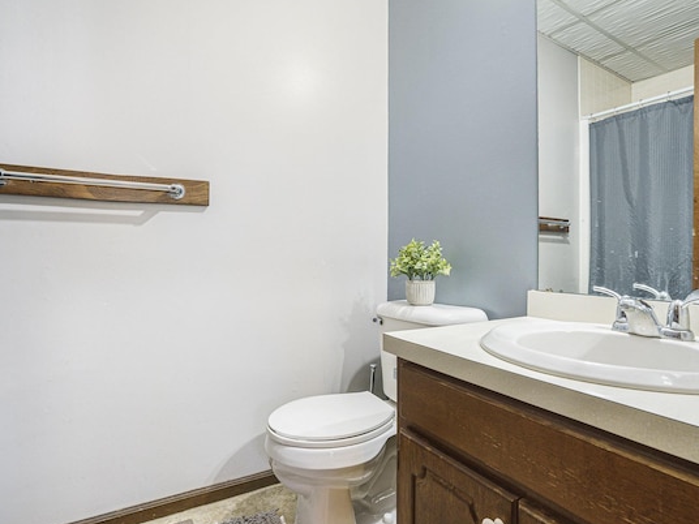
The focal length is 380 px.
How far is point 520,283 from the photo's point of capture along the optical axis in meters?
1.23

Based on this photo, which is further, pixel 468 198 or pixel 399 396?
pixel 468 198

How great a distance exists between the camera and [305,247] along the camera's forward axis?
168 centimetres

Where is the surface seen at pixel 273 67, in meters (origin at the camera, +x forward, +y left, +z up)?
(1.62, 0.31, 0.81)

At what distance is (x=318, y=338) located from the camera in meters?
1.71

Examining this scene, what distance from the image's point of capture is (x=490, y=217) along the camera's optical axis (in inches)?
53.0

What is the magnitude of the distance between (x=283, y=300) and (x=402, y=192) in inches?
29.1

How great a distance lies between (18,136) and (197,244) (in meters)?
0.61

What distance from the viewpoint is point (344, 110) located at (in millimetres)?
1773

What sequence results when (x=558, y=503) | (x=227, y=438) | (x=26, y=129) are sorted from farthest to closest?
(x=227, y=438) > (x=26, y=129) > (x=558, y=503)

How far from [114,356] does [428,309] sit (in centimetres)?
111

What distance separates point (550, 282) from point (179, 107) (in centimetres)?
144

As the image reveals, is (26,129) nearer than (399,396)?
No

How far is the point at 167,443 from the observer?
144 cm

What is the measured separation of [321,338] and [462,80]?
1215mm

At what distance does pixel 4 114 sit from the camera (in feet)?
4.07

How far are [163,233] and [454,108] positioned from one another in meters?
1.21

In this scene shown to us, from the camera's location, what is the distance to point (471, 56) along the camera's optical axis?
56.3 inches

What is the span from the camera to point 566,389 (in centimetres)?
52

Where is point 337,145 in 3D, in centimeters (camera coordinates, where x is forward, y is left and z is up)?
(175, 5, 53)

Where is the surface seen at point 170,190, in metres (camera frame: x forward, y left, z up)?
(1.41, 0.64, 0.25)

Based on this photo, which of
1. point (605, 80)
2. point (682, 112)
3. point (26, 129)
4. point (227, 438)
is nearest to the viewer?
point (682, 112)

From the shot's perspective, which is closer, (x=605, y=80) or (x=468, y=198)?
(x=605, y=80)
